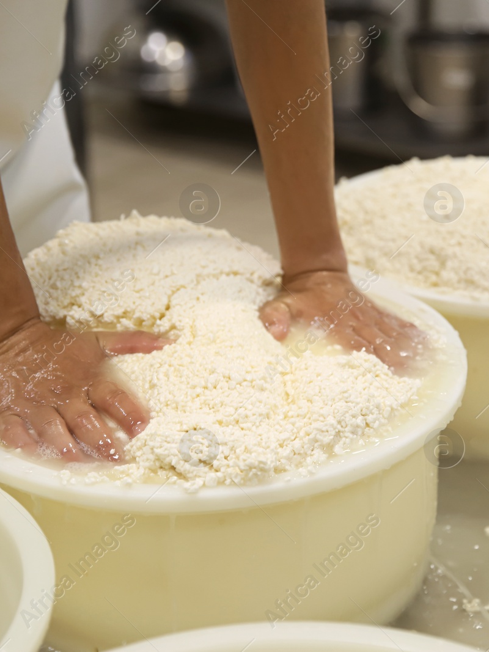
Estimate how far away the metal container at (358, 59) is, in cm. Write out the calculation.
Edge pixels: (357, 4), (362, 111)
Physical size ≈ 33.0 cm
Size in the image = √((362 − 357)² + (111 − 4)²) = 107 px
Focal length ≈ 850 px
Depth = focal length × physical size ÷ size in the image = 850 × 33.0 ÷ 107 = 262.1 cm
